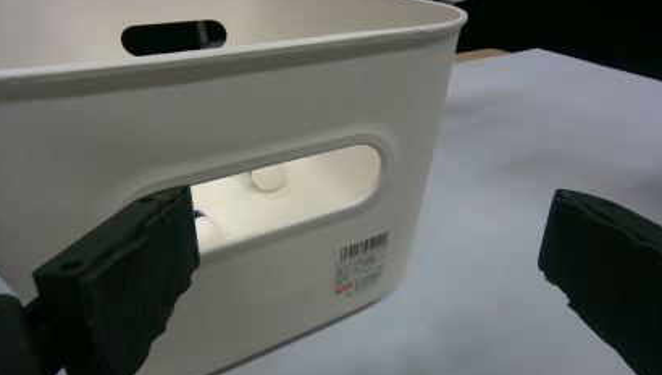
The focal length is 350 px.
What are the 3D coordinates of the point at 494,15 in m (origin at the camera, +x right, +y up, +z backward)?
(0.542, 0.569, -1.143)

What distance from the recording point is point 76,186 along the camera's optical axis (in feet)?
0.32

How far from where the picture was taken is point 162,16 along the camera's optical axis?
28.8 centimetres

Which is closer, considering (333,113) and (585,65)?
(333,113)

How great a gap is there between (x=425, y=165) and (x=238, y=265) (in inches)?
3.60

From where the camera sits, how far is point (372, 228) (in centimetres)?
16.4

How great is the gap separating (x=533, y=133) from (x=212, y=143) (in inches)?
14.53

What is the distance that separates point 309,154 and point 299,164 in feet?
0.59

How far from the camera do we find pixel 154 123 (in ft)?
0.32

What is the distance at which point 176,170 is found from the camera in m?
0.11

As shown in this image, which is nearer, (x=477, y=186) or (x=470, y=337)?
(x=470, y=337)

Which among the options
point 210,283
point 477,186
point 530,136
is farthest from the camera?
point 530,136

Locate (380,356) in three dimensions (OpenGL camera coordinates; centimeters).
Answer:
(2.5, -8.7, -17.9)

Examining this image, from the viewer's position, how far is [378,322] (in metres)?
0.19

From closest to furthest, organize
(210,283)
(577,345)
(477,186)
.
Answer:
(210,283) → (577,345) → (477,186)

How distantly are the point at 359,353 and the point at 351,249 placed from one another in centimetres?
5.9

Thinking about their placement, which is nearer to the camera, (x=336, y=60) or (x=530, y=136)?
(x=336, y=60)

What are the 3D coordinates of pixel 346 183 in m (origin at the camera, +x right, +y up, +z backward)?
(0.012, 0.003, -0.268)

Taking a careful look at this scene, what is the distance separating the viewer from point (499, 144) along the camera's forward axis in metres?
0.35

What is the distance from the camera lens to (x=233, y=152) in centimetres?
11.2

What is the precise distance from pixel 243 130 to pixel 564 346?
0.641ft

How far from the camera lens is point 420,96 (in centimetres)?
13.5

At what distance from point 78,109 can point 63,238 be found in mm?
37
